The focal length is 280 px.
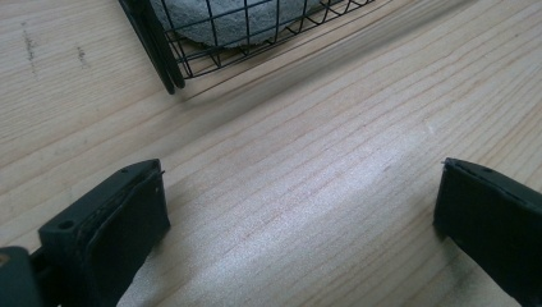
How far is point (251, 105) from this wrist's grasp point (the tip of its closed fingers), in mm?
34

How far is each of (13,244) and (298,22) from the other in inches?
5.86

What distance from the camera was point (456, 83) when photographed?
0.406 ft

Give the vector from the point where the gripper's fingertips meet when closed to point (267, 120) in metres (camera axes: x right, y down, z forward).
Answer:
(-0.011, -0.021, 0.002)

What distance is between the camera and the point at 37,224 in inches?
3.80

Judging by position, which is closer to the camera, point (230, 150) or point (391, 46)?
point (230, 150)

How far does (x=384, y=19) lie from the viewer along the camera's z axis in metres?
0.143

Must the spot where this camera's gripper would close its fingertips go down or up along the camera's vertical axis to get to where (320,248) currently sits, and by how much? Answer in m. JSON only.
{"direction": "down", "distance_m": 0.024}

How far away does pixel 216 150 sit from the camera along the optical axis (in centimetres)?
10.9

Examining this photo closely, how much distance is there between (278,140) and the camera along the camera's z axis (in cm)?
11.1

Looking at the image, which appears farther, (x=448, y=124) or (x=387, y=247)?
(x=448, y=124)

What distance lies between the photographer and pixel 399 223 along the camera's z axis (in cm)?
9.6

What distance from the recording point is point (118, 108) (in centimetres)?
11.9

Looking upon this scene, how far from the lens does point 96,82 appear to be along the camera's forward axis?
12.6 cm

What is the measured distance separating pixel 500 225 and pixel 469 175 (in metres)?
0.013

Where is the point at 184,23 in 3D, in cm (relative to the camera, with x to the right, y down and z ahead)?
(-3.6, -5.4, 11.4)

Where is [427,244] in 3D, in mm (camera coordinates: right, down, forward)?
(52, 30, 92)

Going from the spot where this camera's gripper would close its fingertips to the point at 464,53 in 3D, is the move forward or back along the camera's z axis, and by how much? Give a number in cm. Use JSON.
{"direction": "forward", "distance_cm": 1.9}

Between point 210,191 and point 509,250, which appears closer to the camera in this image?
point 509,250

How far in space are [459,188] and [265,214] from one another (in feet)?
0.194

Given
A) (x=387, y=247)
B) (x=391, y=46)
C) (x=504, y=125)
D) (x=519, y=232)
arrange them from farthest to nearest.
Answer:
(x=391, y=46) → (x=504, y=125) → (x=387, y=247) → (x=519, y=232)

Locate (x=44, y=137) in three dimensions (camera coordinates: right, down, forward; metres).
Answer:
(-0.093, -0.007, 0.113)

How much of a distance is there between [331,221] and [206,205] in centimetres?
4.5

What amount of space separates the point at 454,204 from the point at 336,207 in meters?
0.036

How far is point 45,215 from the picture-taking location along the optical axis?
0.321 feet

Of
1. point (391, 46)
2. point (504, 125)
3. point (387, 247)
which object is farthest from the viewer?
point (391, 46)

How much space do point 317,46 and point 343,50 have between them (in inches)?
0.49
